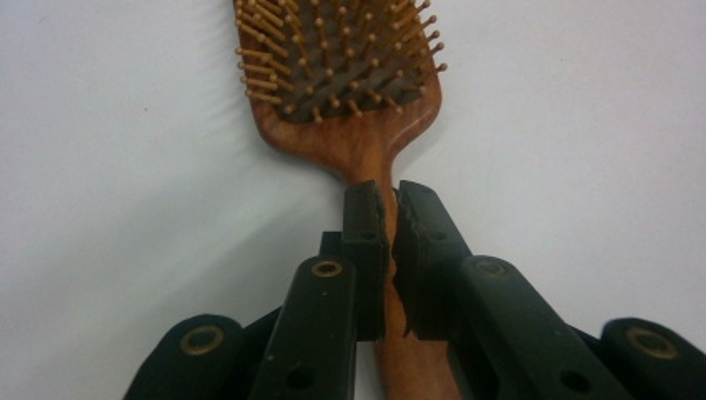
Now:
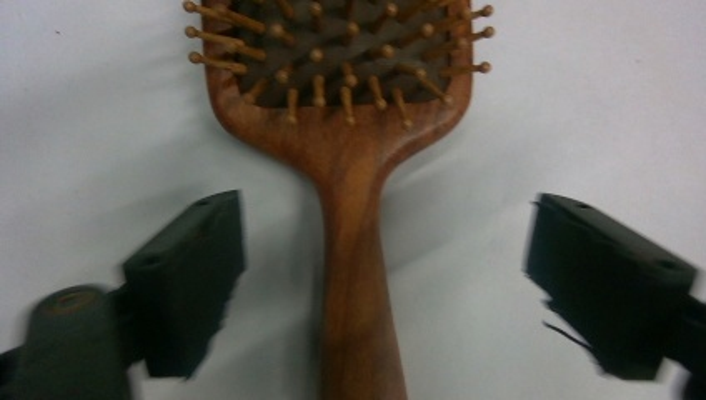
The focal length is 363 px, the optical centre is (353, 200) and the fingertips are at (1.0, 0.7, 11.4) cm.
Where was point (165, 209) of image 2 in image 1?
[229, 217]
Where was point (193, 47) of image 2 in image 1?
[245, 90]
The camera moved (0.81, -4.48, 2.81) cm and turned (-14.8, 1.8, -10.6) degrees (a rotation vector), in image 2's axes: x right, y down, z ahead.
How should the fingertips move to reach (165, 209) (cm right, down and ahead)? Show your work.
Same point in image 1: (229, 217)
Lens distortion: small
Without the rotation = (229, 217) rotated by (14.8, -1.8, 10.6) degrees = (220, 97)
Shift in y = 97 - 209 = -112 px
Pixels from centre = 97 - 200 = -103 px
Depth = (focal length * move down - pixels from centre * move ahead) / shift = (363 * (-4.48) - (-103) * 2.81) / (-112) = (-1626.24 - (-289.43)) / (-112) = -1336.81 / (-112) = 11.9 cm
Right of the camera = (x - centre x) * depth / focal length = (165 - 353) * 11.9 / 363 = -6.2 cm
Down from the camera = (y - centre y) * depth / focal length = (209 - 200) * 11.9 / 363 = 0.3 cm
From the fingertips = (right, down, depth) - fingertips = (-6.2, 0.3, 11.9) - (1.0, 0.7, 11.4) = (-7.2, -0.4, 0.5) cm
Between the fingers? no
